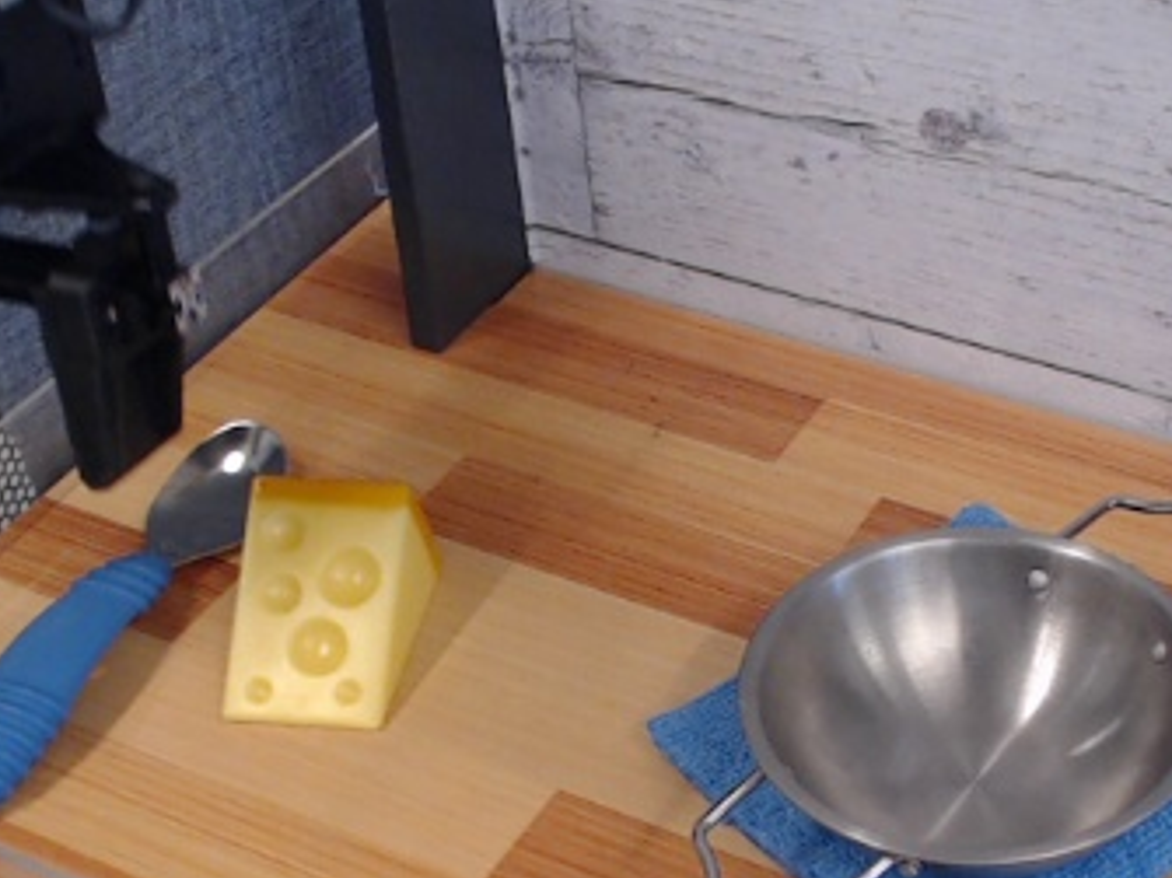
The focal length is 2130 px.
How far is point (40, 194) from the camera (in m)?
0.413
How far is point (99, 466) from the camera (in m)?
0.445
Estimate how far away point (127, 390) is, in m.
0.446
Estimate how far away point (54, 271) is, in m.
0.428
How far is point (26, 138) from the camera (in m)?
0.426
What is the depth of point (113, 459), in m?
0.442
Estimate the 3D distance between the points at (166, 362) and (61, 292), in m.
0.036
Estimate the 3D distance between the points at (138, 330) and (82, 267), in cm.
1.7
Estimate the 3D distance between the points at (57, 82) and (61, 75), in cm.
0.2
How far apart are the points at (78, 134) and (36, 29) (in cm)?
2.2
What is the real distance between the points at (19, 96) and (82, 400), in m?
0.060
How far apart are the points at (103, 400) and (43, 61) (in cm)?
6.8
